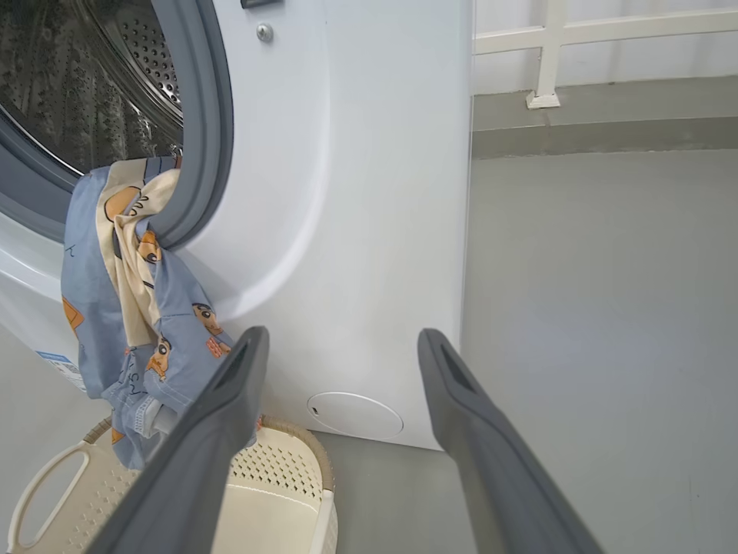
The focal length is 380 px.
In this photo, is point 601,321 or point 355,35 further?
point 601,321

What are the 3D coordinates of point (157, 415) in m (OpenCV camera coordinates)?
(-0.172, 0.114, 0.293)

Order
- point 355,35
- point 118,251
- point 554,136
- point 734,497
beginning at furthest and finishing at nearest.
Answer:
point 554,136
point 734,497
point 118,251
point 355,35

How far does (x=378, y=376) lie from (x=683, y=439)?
338 mm

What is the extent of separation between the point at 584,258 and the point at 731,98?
0.554 meters

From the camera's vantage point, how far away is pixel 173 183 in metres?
0.295

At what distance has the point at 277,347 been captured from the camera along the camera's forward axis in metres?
0.331

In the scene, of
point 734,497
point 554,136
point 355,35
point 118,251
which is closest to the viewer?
point 355,35

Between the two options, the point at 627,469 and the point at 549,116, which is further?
the point at 549,116

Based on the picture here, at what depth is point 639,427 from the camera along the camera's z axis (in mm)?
427

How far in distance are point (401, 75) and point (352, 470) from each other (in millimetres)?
406

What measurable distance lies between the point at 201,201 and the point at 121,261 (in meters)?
0.095

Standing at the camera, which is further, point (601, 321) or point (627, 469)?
point (601, 321)

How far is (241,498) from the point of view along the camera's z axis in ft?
1.389

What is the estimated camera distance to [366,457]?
438 mm

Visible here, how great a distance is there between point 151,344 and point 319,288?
0.163 meters

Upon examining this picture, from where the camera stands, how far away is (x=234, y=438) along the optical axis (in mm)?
74

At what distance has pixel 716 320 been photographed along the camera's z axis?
0.512 m

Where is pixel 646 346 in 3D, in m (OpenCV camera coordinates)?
(0.347, 0.088, 0.499)

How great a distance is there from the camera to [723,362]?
18.45 inches

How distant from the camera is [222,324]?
321 millimetres

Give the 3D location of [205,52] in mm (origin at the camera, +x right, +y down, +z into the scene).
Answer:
(-84, -117, 186)

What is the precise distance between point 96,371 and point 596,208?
2.592 ft
